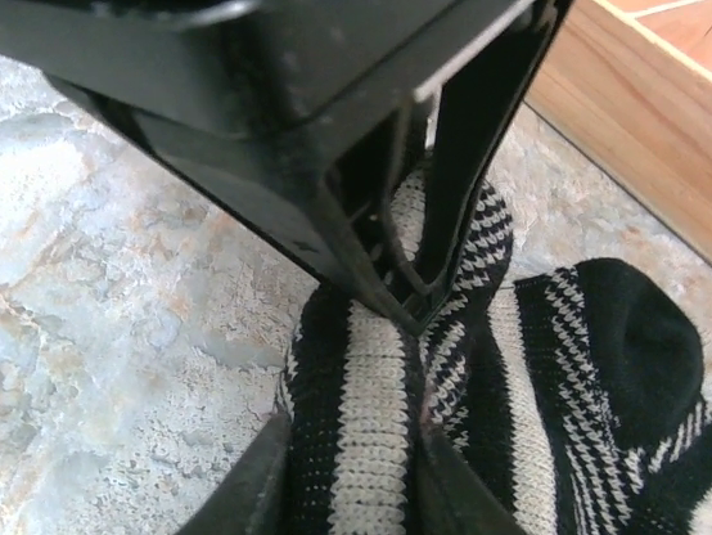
If you measured from the camera, how much farther would the spot at pixel <575, 104> be than the spot at pixel <142, 353>?
Something like 8.9 centimetres.
Give me the range from the camera to the spot at pixel <292, 473>.
8.1 centimetres or so.
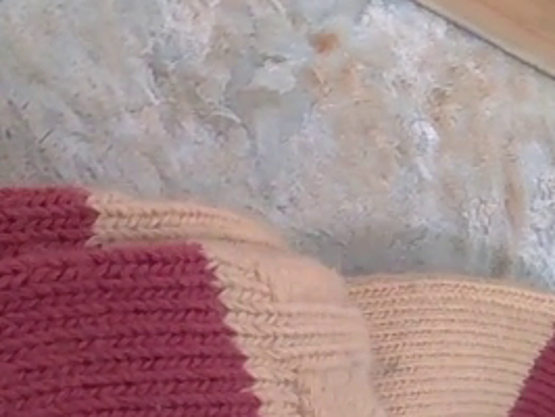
Give me the range from the camera to the spot at pixel <372, 280>.
13.3 centimetres or so.
